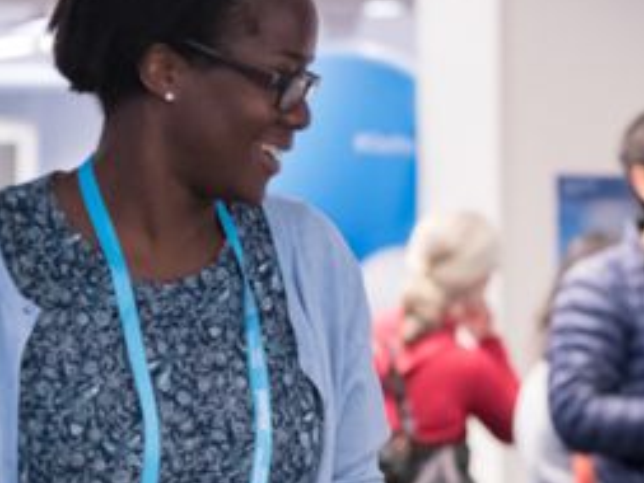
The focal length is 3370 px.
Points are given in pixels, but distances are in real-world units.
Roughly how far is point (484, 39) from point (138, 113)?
621cm

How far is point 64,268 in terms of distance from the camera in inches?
102

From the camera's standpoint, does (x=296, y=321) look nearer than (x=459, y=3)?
Yes

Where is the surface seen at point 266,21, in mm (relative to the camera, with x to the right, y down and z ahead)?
(-44, -171, 2621)

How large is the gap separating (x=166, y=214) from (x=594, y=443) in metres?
2.47

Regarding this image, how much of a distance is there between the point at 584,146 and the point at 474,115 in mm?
317

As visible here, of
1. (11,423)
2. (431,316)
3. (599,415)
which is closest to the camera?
(11,423)

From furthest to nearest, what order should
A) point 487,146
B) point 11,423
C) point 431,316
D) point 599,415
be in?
point 487,146 > point 431,316 > point 599,415 > point 11,423

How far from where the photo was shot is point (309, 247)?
2706mm

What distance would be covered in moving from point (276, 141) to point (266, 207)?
3.4 inches

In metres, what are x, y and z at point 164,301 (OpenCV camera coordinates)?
(-0.12, 0.05, 2.61)

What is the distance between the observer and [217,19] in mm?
2606

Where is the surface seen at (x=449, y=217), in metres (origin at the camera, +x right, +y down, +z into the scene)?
(0.23, -0.04, 6.09)

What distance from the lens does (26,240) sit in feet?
8.56

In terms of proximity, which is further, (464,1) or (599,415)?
(464,1)

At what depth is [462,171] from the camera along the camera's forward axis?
29.3 feet

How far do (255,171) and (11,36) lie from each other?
46.9 feet

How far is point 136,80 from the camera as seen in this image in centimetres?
265

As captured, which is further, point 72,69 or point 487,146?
point 487,146

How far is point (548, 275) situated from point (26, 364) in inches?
253

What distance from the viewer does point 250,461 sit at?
260 centimetres

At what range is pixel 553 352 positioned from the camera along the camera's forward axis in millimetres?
5098

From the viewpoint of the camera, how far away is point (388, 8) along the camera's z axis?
13920 mm
